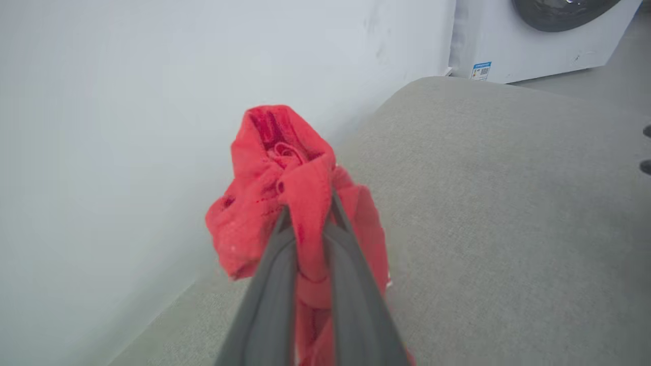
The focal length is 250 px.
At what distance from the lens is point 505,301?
0.774 feet

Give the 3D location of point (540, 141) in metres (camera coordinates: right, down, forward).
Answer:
(0.338, -0.052, 0.377)

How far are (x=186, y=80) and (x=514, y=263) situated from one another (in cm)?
49.2

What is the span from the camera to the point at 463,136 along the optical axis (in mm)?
415

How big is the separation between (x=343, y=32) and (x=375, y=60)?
155mm

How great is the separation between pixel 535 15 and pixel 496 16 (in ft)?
0.553

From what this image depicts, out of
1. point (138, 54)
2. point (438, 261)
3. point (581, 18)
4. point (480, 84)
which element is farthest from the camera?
point (581, 18)

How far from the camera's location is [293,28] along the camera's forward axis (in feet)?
1.552

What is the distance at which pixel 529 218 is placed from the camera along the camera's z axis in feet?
0.953

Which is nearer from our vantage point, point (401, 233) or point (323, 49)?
point (401, 233)

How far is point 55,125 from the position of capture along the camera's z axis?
0.947 ft

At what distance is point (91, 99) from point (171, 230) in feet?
0.786

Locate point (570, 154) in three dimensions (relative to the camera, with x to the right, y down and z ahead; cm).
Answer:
(36.1, -2.9, 34.8)

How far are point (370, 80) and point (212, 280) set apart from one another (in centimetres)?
61.6

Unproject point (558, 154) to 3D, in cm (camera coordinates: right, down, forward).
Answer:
(34.6, -3.0, 35.3)

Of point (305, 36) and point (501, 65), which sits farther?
point (501, 65)

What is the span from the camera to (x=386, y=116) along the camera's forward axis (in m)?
0.512

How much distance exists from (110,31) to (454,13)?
3.652 feet

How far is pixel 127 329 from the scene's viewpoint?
44.4 cm

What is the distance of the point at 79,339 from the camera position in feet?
1.281

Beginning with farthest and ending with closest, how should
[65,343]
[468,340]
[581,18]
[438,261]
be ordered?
1. [581,18]
2. [65,343]
3. [438,261]
4. [468,340]

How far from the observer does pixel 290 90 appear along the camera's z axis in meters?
0.518
